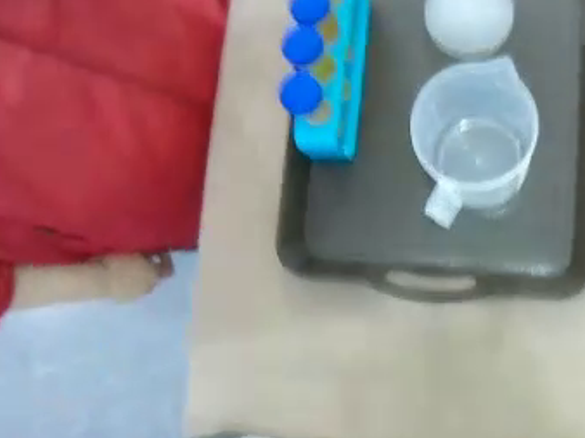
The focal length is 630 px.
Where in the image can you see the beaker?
(476, 149)

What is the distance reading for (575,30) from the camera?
0.541 m

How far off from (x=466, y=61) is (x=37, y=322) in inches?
65.37

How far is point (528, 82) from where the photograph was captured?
0.550 metres

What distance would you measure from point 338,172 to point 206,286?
0.176 metres

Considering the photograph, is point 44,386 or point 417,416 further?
point 44,386

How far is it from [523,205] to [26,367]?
1.735m

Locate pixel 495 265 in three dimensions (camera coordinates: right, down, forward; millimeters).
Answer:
(181, 40, 540)

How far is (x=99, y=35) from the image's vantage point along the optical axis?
1.886 feet

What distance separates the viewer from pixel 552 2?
0.552 meters

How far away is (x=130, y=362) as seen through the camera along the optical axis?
170.6cm

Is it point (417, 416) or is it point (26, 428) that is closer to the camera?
point (417, 416)

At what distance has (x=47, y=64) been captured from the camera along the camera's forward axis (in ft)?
1.763

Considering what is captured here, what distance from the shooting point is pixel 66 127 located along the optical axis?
57.1cm

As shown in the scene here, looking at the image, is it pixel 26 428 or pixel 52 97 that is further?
pixel 26 428

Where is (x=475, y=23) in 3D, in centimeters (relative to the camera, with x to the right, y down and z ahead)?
(15.7, -17.6, 52.2)

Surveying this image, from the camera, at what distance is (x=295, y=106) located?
1.796 ft

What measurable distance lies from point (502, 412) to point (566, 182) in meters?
0.217
